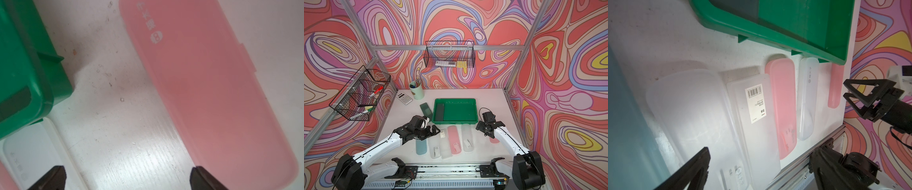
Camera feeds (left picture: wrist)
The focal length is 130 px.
range to the surface at (23, 121) - 9.9 cm
the pink pencil case seen at (204, 86) observed depth - 14.9 cm
the surface at (117, 169) distance to camera - 16.0 cm
distance from camera to the surface at (107, 116) - 15.5 cm
